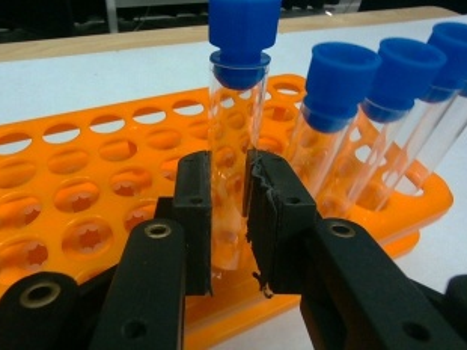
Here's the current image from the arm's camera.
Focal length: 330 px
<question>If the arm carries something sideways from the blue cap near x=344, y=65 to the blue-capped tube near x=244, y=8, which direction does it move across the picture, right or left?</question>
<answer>left</answer>
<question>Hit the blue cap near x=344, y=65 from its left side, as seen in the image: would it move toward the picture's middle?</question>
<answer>no</answer>
